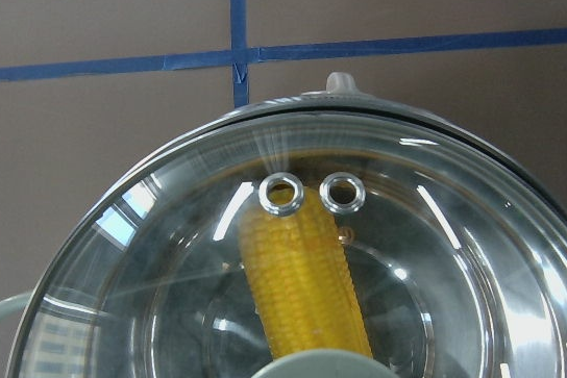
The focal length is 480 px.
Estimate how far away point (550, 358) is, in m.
0.207
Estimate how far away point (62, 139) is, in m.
0.320
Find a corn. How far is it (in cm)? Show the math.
Position in the image: (297, 270)
Endpoints: (253, 296), (348, 268)
Span in the image = sqrt((348 - 253)**2 + (296 - 268)**2) = 99 px
True span ~ 4.8 cm
Depth = focal length * true span / span in the image = 480 * 4.8 / 99 = 23.3 cm
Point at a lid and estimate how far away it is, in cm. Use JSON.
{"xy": [339, 220], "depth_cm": 23.5}
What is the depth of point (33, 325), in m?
0.182
